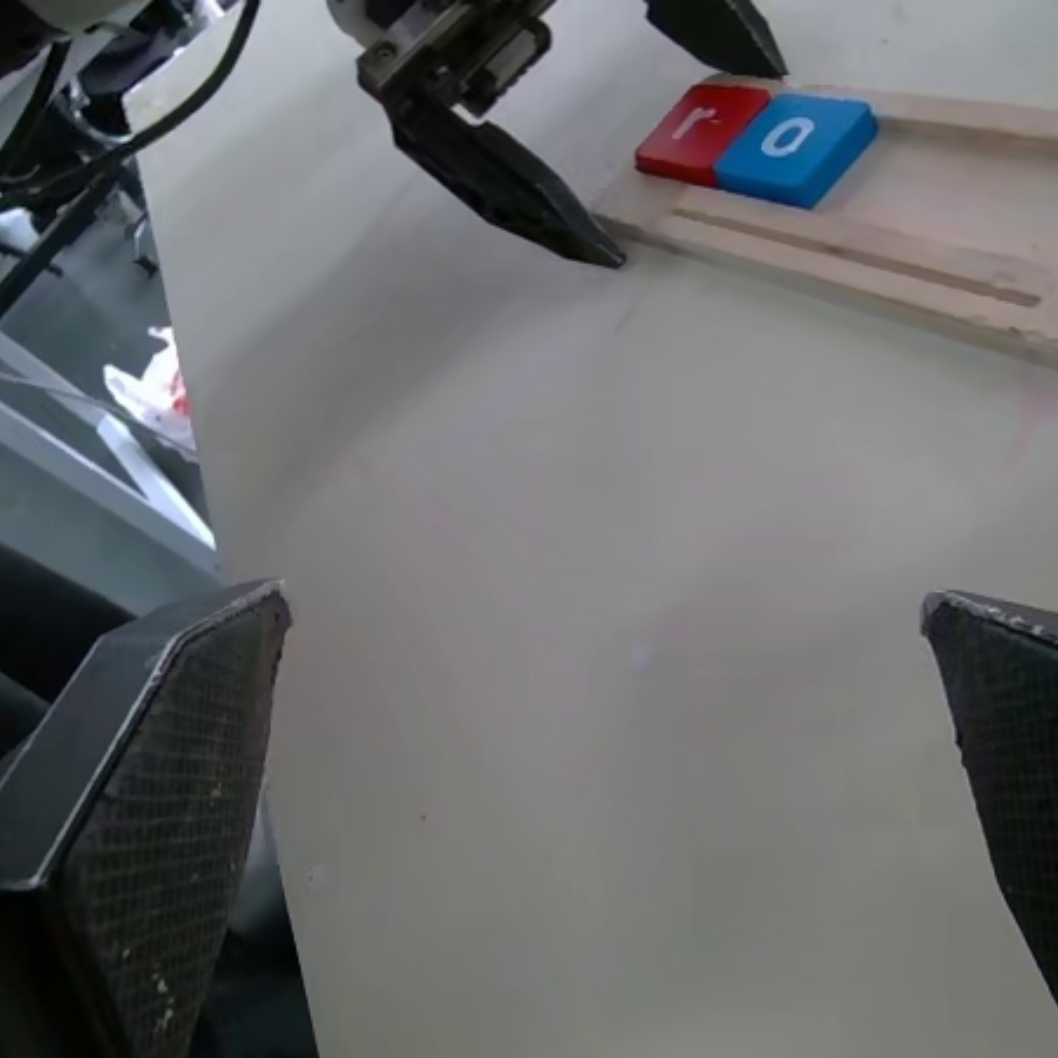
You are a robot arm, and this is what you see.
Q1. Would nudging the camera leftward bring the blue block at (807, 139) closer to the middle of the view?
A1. no

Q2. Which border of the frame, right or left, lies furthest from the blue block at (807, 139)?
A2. left

